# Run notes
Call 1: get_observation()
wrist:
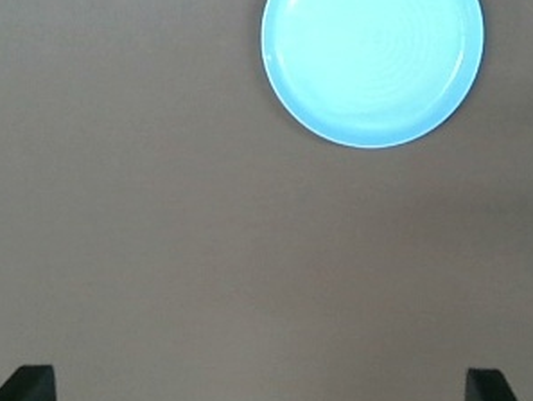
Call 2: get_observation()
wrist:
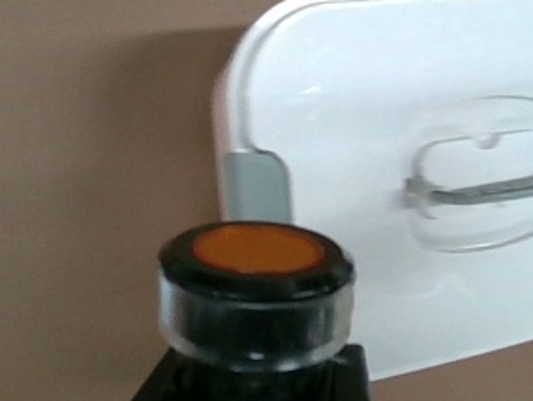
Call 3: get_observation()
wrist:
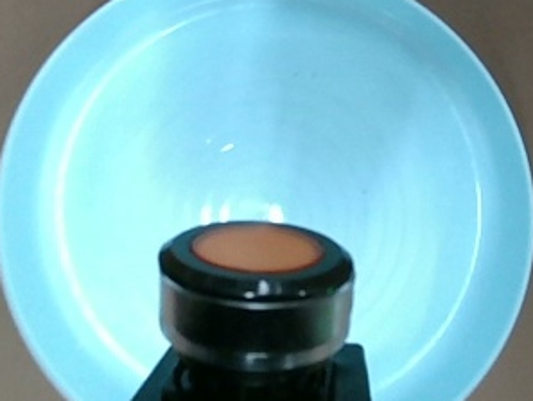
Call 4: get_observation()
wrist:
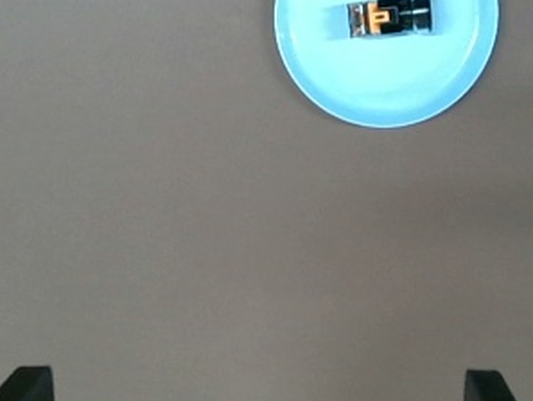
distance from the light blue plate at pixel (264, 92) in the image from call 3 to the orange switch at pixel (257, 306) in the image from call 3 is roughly 13.7 cm
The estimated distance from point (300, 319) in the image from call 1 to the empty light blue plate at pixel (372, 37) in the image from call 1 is 26.7 cm.
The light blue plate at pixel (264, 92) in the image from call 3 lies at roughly 24.3 cm from the camera.
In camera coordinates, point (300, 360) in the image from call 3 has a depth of 12.1 cm.
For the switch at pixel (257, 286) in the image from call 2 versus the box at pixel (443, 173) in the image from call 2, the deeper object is the box.
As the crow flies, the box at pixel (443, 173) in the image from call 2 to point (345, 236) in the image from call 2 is 7.6 cm.
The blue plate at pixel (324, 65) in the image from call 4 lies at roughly 59.2 cm from the camera.
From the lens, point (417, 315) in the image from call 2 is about 43.7 cm away.
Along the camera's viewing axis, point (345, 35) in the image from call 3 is 23.5 cm out.
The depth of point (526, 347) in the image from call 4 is 64.8 cm.
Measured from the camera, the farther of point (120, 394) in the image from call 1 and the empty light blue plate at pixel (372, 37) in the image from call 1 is point (120, 394) in the image from call 1.
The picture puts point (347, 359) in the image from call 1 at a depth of 66.4 cm.
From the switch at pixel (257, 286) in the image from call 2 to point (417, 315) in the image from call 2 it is 33.7 cm.
